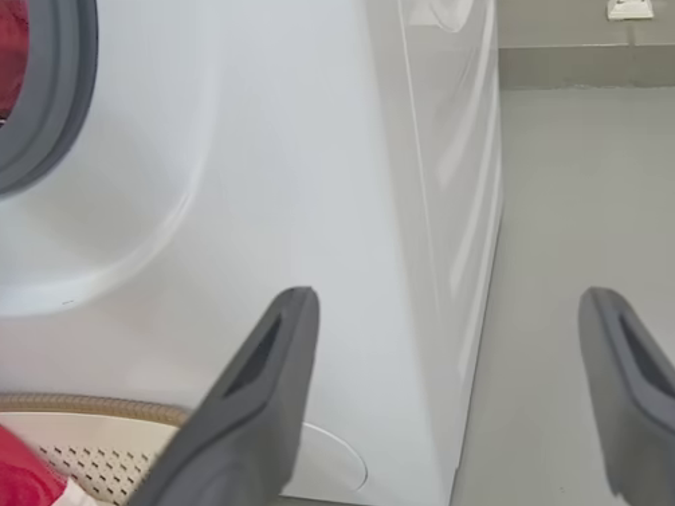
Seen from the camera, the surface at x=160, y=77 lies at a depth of 31cm.
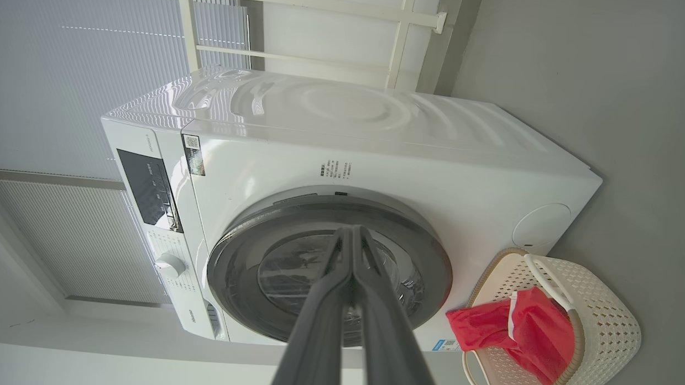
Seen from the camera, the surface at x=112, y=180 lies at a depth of 140cm.
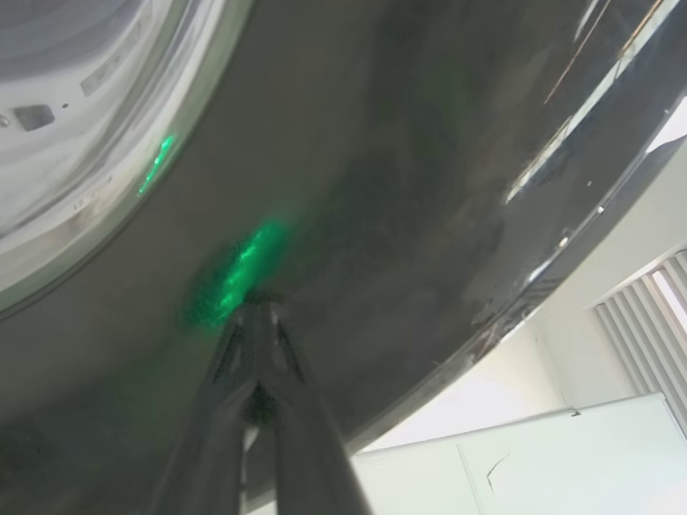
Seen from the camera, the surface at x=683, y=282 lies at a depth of 208cm.
